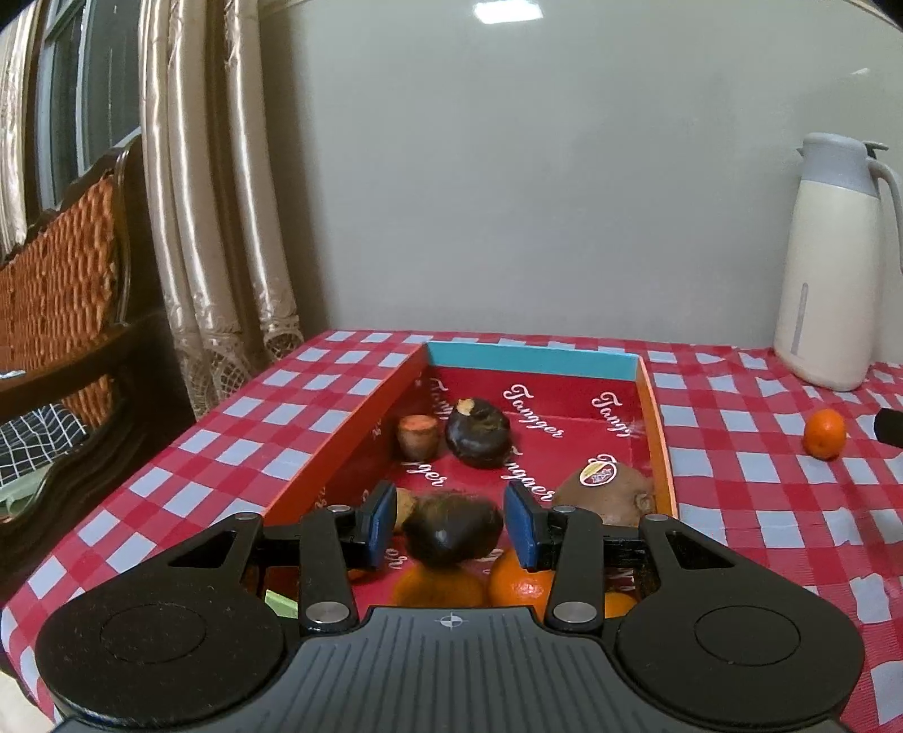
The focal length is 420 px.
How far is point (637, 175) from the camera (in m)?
0.412
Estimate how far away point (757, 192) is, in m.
0.364
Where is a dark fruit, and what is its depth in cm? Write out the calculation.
Position in the image: (478, 428)
Edges: (448, 416), (509, 452)
Apparent span = √((509 - 448)² + (452 - 416)²) = 71 px
Actual span ≈ 4.7 cm
Depth = focal length × actual span / apparent span = 420 × 4.7 / 71 = 27.8 cm
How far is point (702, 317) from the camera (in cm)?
45.7
